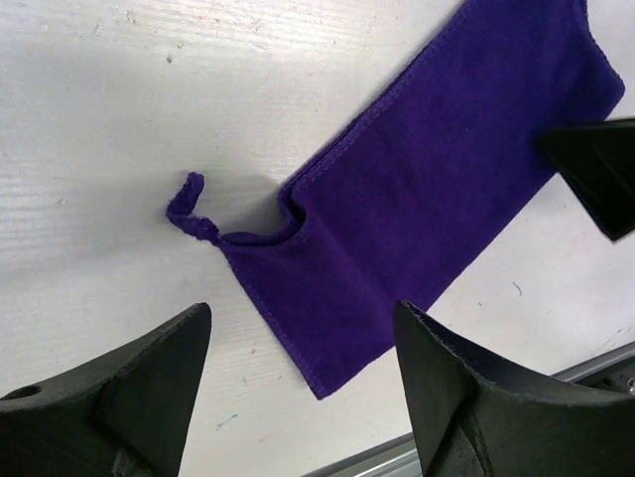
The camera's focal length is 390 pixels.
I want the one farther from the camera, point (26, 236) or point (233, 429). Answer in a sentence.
Given point (26, 236) and point (233, 429), the farther one from the lens is point (233, 429).
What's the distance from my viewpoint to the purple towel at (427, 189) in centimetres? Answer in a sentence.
The z-distance from the camera to the purple towel at (427, 189) is 23.6 centimeters.
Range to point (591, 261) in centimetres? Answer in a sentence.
The depth at point (591, 261) is 37.8 centimeters.
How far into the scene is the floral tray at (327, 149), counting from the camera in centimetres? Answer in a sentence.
No floral tray in view, so I can't say.
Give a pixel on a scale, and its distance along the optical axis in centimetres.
The camera can't see the scale from here.
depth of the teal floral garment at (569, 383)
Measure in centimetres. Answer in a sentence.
I don't see any teal floral garment in this image.
